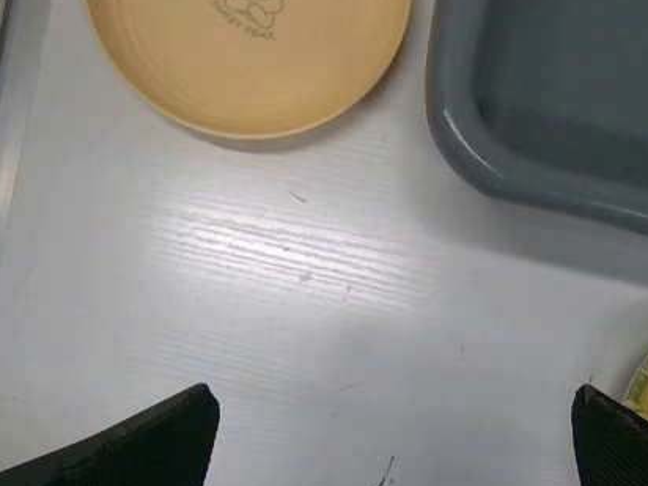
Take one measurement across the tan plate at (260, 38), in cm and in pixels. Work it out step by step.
True size ≈ 18.2 cm
Edge pixels: (99, 39), (401, 39)
Apparent size = 401 − 99 = 302 px
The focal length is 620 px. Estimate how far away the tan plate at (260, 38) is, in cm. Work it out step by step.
Distance = focal length × true size / apparent size = 620 × 18.2 / 302 = 37.4 cm
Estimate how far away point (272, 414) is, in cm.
40.3
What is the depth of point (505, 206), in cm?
41.0
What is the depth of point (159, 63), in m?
0.384
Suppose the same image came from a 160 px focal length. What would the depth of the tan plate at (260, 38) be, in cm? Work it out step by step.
Distance = focal length × true size / apparent size = 160 × 18.2 / 302 = 9.6 cm
